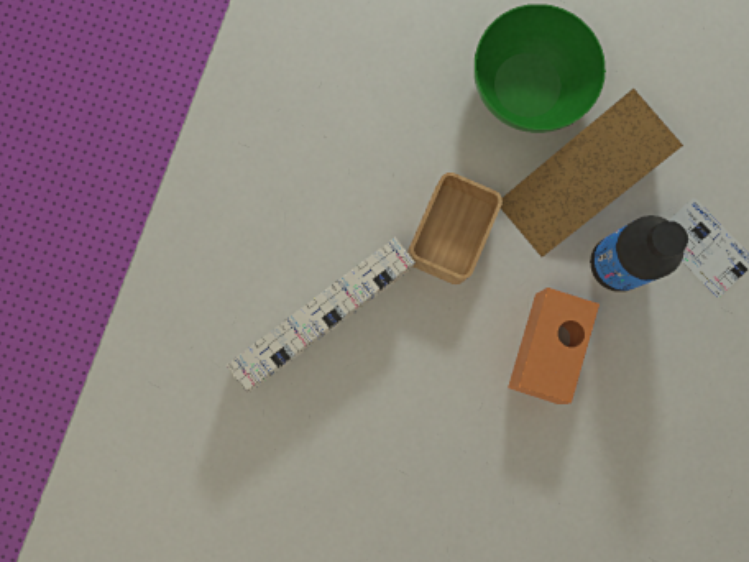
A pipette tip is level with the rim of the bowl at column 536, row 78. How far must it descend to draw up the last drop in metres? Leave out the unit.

0.050

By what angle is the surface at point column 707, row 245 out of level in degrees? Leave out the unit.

0

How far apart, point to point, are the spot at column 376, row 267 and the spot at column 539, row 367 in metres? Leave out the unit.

0.172

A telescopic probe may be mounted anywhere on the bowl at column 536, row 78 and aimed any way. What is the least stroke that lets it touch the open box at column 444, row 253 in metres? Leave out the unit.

0.062

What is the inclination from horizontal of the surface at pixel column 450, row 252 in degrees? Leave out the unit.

0

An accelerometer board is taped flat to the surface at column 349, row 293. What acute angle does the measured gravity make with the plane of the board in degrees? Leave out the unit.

90

